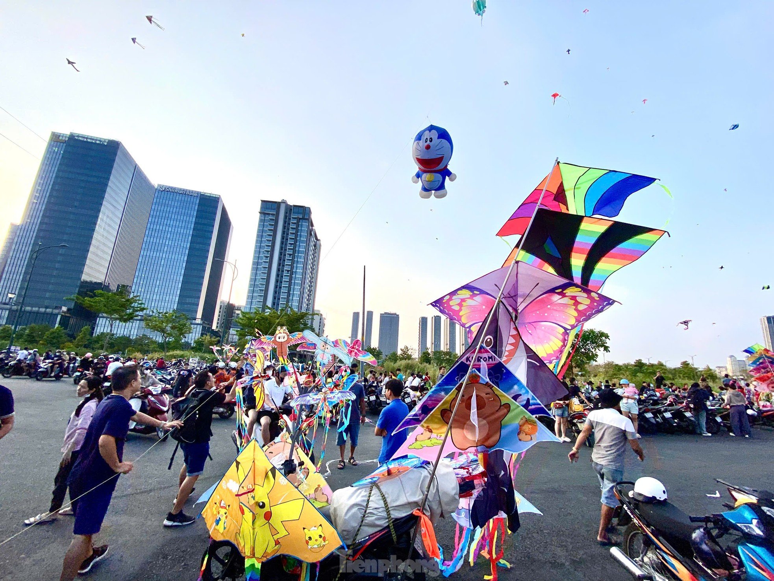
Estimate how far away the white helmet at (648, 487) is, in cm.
299.2
